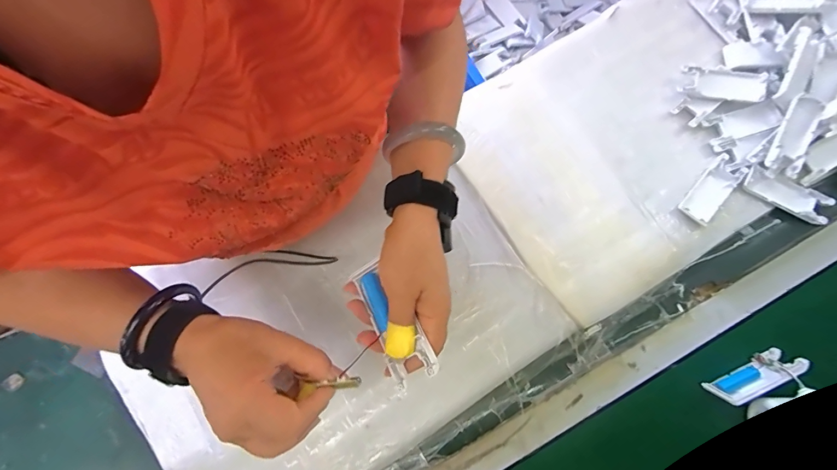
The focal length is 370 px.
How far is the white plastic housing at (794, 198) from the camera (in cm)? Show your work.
Endpoints: (743, 181), (828, 220)
Real size ~ 12.3 cm
Apparent size = sqrt((828 - 743)**2 + (220 - 181)**2) = 94 px
Distance from the camera = focal length * real size / apparent size = 370 * 12.3 / 94 = 48.4 cm
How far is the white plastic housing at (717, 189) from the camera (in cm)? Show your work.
Endpoints: (728, 155), (683, 213)
Real size ~ 9.9 cm
Apparent size = sqrt((728 - 683)**2 + (213 - 155)**2) = 73 px
Distance from the camera = focal length * real size / apparent size = 370 * 9.9 / 73 = 50.2 cm
